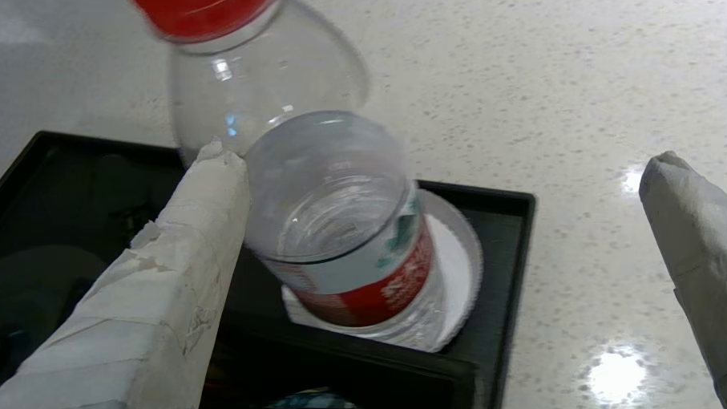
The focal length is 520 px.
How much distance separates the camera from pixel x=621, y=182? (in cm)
28.5 cm
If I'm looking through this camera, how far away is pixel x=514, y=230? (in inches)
10.9 in
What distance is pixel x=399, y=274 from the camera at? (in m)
0.184 m
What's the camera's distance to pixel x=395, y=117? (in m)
0.350 m
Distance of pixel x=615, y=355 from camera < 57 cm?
Yes
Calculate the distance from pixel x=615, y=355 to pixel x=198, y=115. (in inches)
8.4 in
